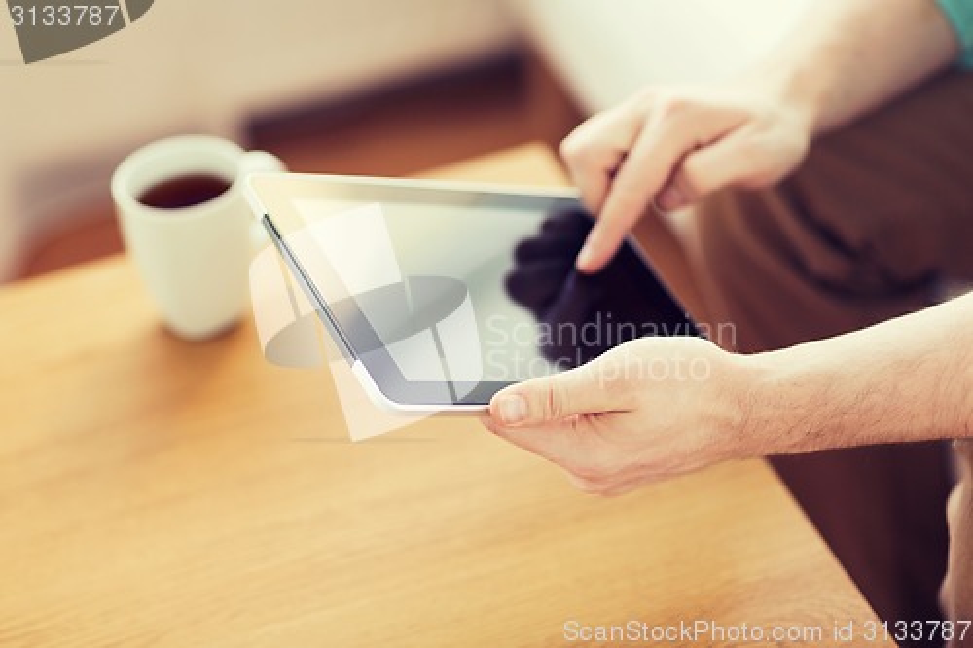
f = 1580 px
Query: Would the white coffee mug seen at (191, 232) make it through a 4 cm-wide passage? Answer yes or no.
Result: no
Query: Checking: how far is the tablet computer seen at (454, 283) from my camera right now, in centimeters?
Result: 81.3 cm
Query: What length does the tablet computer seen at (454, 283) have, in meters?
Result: 0.219 m
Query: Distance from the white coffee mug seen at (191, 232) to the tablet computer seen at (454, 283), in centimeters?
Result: 14.5 cm
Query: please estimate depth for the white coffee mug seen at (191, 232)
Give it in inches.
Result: 33.1 in
